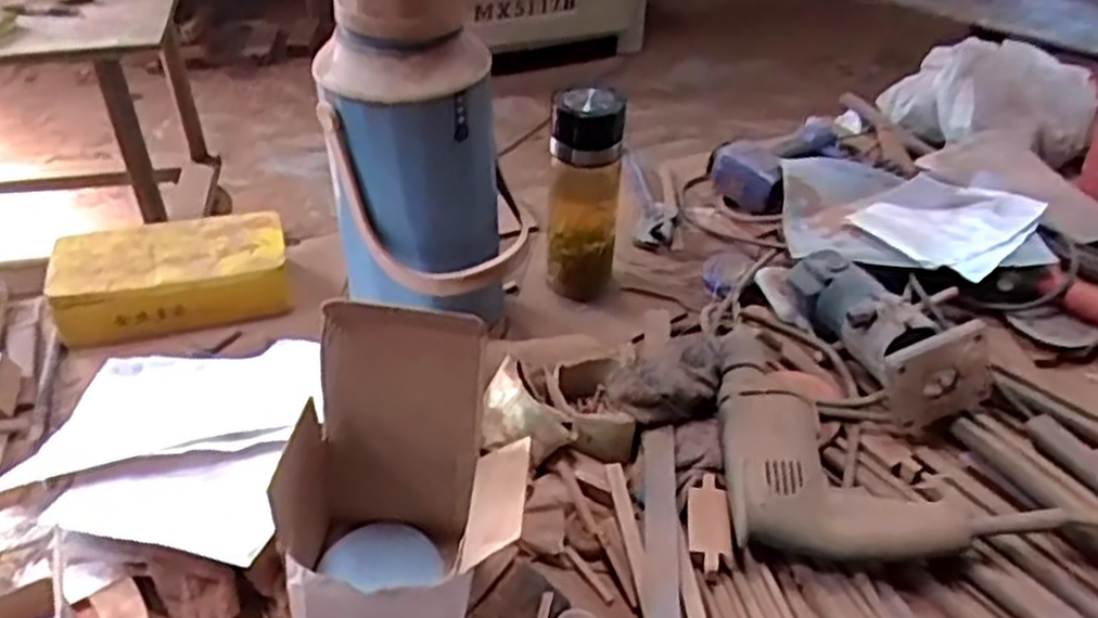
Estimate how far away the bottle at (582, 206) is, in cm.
93.5
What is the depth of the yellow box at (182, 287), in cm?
92.1
